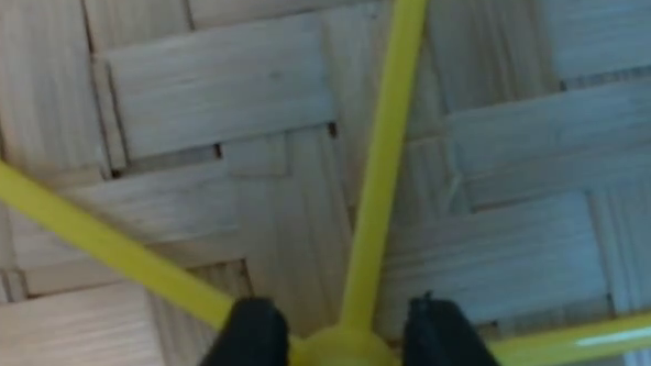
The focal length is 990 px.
(1) What is the depth value of the spot at (375, 306), in centimetres? Roughly is fine.
Solution: 13
(2) What depth does the camera see the spot at (454, 166) at, in centimetres? Roughly is fine.
Solution: 13
(3) The spot at (377, 241) closer than 30 centimetres to the lens? (yes/no)
Solution: Yes.
(4) What's the distance from my viewpoint to the spot at (628, 253), in centimetres? Roughly is fine.
Solution: 13
(5) Compute the depth of the spot at (70, 337) in camera coordinates. (in centimetres) Roughly is fine.
Solution: 12
